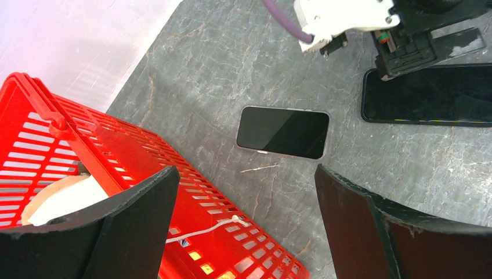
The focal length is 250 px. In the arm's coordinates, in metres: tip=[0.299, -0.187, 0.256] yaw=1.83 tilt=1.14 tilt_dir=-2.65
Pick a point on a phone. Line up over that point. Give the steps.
Phone: at (282, 131)
Going straight down, the gripper lands at: (325, 183)
Gap right in the image ~ -0.057 m
Gap up in the image ~ 0.082 m
Image right, in the arm's axes = (cos(yaw), sin(yaw)) = (cos(1.83), sin(1.83)) = (-0.256, 0.967)
Image up, in the arm's axes = (-sin(yaw), cos(yaw)) = (-0.967, -0.256)
Move = gap right * image right + gap up * image up = -0.057 * (-0.256, 0.967) + 0.082 * (-0.967, -0.256) = (-0.065, -0.076) m
New position = tip + move = (0.299, -0.187) + (-0.065, -0.076) = (0.234, -0.263) m
Distance to move = sqrt((-0.065)**2 + (-0.076)**2) = 0.100 m
Already lined up (within 0.02 m)? 0.100 >= 0.02, so no
